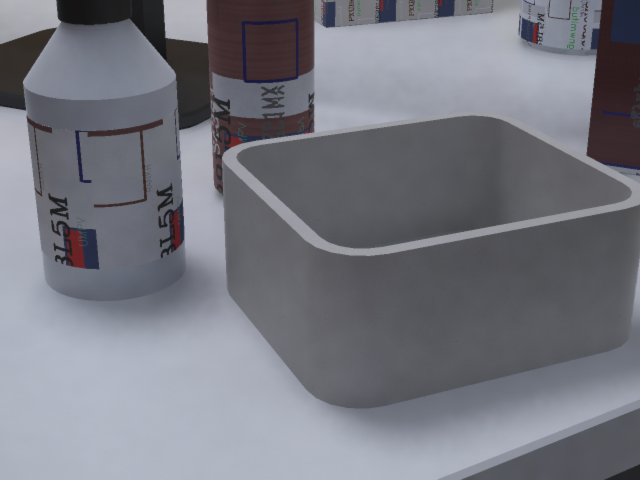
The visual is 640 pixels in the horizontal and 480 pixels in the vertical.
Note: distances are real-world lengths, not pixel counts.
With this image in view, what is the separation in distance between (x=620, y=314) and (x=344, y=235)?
0.135 metres

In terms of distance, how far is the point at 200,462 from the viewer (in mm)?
374

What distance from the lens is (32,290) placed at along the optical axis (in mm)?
490

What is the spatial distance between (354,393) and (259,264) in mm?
70

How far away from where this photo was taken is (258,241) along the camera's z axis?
438 mm

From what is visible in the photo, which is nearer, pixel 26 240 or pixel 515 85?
pixel 26 240

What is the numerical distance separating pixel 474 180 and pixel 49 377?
22.0 centimetres

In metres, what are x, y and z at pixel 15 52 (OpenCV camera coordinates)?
(-0.221, -0.136, 0.818)

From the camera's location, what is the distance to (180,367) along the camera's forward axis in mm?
430

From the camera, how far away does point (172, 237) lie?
0.488 m

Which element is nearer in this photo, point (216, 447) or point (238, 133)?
point (216, 447)

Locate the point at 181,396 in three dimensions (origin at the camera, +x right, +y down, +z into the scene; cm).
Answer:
(-5.0, 5.7, 41.1)

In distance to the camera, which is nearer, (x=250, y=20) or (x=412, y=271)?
(x=412, y=271)

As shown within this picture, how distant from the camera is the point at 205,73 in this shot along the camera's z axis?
76.7cm

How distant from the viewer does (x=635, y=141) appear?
0.610 m

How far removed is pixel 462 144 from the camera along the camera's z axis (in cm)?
52.4

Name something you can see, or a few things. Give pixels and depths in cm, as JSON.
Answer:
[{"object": "bin", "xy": [434, 286], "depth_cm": 39.4}]

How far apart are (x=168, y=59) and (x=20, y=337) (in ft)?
1.269
